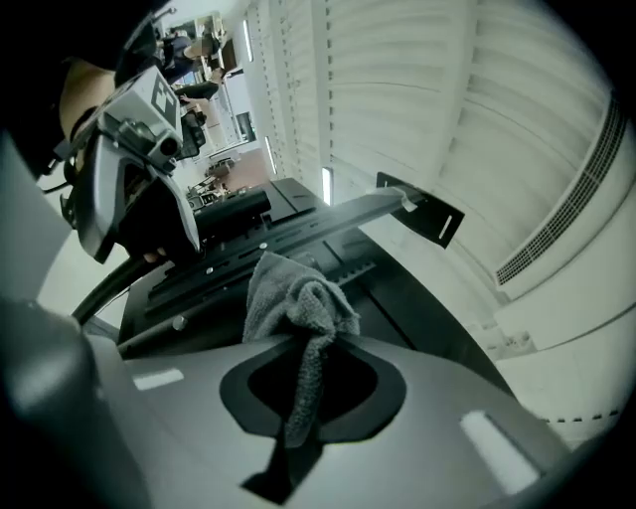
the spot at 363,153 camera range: 165.7 cm.
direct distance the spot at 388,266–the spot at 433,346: 17.0 cm.
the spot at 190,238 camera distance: 10.1 cm.
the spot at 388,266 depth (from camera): 29.6 cm.
